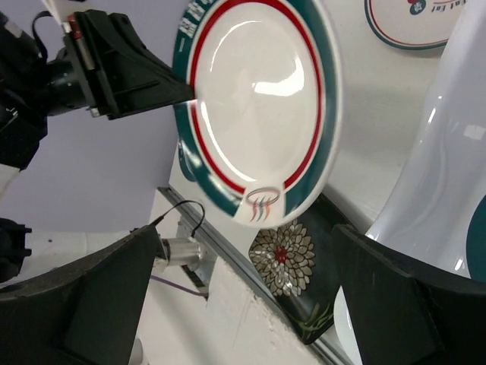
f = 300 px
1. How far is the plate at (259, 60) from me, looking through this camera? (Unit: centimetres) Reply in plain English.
It's about 21.9 centimetres away.
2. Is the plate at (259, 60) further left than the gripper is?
no
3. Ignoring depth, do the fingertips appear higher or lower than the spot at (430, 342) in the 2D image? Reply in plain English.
The fingertips are higher in the 2D image.
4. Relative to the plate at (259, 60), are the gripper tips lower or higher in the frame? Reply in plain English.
In the frame, the gripper tips appear lower than the plate at (259, 60).
